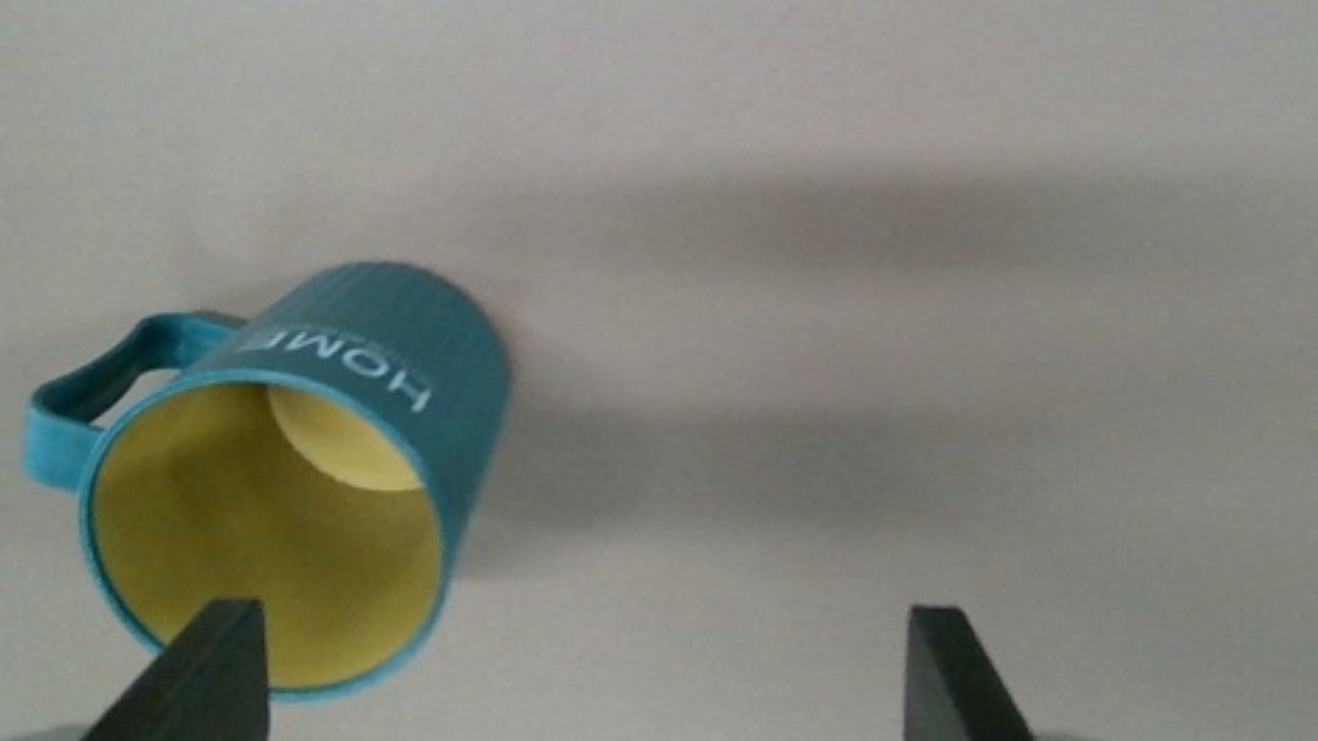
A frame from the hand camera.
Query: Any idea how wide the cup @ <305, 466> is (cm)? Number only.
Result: 12
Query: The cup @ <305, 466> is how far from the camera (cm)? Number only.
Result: 33
